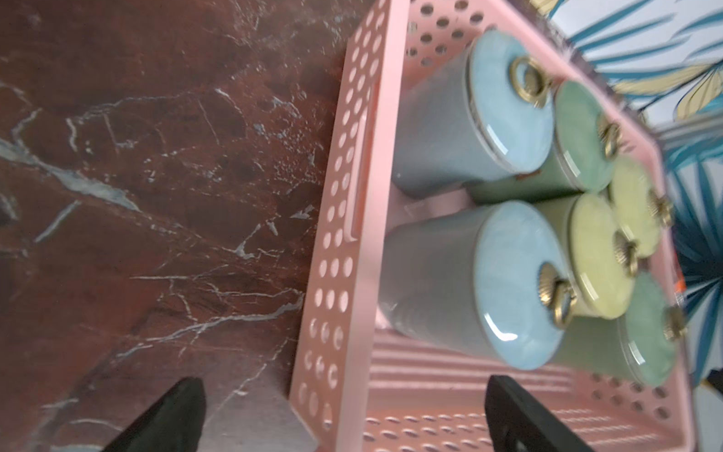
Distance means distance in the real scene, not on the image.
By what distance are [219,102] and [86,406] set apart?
15.2 centimetres

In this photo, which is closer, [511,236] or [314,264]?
[511,236]

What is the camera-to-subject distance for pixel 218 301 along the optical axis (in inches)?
6.35

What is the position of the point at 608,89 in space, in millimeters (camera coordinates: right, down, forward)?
(398, -209, 515)

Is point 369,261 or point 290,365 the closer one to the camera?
point 369,261

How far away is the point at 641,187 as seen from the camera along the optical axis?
0.827 feet

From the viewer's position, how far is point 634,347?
0.752 feet

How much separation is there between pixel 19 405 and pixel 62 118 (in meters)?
0.12

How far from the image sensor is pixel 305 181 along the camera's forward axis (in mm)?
197

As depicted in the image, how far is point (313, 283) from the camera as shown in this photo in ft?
0.58

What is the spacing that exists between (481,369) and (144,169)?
0.907 feet

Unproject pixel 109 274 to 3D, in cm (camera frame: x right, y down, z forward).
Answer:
(-11.7, 2.1, 13.7)

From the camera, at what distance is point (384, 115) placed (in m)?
0.13

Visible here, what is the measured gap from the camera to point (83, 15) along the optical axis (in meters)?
0.14

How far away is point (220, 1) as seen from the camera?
7.05 inches

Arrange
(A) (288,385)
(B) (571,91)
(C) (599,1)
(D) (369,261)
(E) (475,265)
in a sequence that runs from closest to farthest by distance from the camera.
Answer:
(D) (369,261), (E) (475,265), (A) (288,385), (B) (571,91), (C) (599,1)

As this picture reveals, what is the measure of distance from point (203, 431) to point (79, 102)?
6.35 inches

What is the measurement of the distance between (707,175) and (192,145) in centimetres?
88.8

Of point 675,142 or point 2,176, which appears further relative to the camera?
point 675,142

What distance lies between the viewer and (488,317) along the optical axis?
0.478 ft

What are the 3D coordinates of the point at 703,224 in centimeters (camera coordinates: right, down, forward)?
(64.2, -0.5, 61.7)

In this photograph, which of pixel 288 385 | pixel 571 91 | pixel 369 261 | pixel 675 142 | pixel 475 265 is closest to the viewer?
pixel 369 261

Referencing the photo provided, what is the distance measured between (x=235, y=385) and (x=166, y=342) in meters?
0.04
